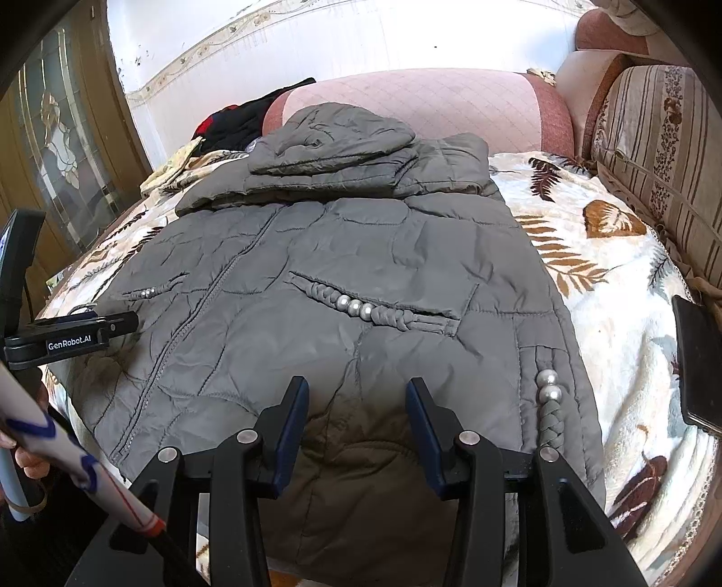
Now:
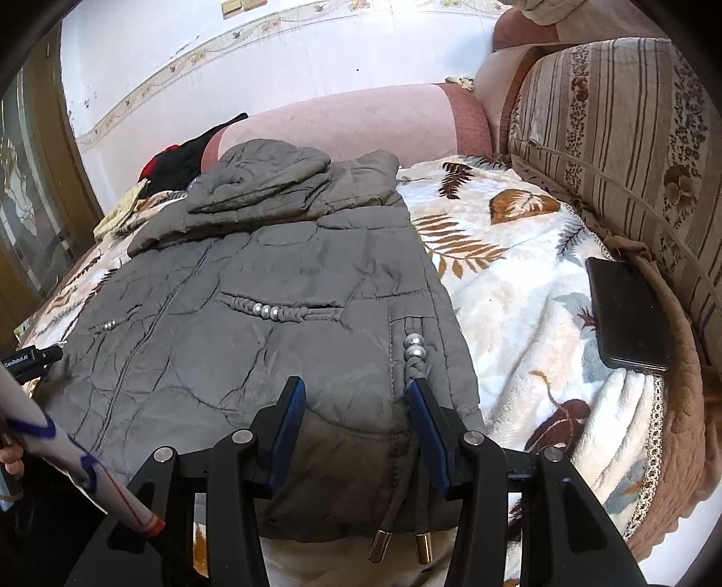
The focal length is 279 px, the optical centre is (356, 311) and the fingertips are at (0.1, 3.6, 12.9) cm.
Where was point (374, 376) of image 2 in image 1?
[505, 420]
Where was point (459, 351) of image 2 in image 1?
[589, 397]
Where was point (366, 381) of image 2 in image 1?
[497, 427]
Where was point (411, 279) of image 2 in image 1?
[537, 297]
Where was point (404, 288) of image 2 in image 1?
[530, 306]
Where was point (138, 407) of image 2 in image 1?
[177, 413]
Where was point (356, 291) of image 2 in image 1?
[472, 300]
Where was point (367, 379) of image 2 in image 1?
[499, 425]
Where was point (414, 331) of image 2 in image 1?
[547, 365]
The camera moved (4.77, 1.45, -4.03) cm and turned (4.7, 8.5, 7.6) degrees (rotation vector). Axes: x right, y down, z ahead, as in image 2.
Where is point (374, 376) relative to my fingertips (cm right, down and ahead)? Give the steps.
Same point in image 1: (505, 420)
Lens distortion: too large to triangulate
Depth ≈ 15.0 cm
Right of the camera = (x − centre x) × depth ÷ focal length = (374 − 356) × 15.0 ÷ 279 = 1.0 cm
Down from the camera = (y − centre y) × depth ÷ focal length = (376 − 311) × 15.0 ÷ 279 = 3.5 cm
Offset = (right, down, depth) − fingertips = (1.0, 3.5, 15.0) − (0.1, 3.6, 12.9) = (0.9, -0.1, 2.1) cm
If I closed now, would that point be between the fingertips? no
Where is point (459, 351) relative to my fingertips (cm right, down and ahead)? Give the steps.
Same point in image 1: (589, 397)
Lens distortion: too large to triangulate
Depth ≈ 15.1 cm
Right of the camera ≈ 5.9 cm
Down from the camera ≈ 2.3 cm
Offset = (right, down, depth) − fingertips = (5.9, 2.3, 15.1) − (0.1, 3.6, 12.9) = (5.8, -1.3, 2.2) cm
If I closed now, would that point be between the fingertips? no
